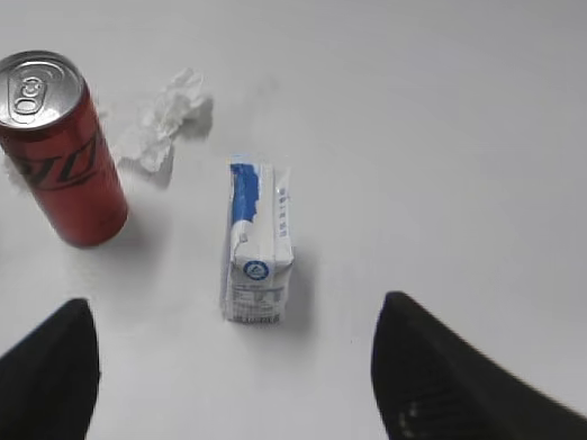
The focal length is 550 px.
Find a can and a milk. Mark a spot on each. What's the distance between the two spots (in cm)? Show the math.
Can: at (55, 145), depth: about 28.7 cm
Milk: at (260, 239), depth: about 28.7 cm
Offset in the image plane: about 11.7 cm
Depth offset = 28.7 - 28.7 = 0.0 cm
Straight-line distance = sqrt(offset in the image plane^2 + depth offset^2) = sqrt(11.7^2 + 0.0^2) = 11.7 cm
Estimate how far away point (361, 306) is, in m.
0.374
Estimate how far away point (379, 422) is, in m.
0.339
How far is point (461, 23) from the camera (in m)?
0.506
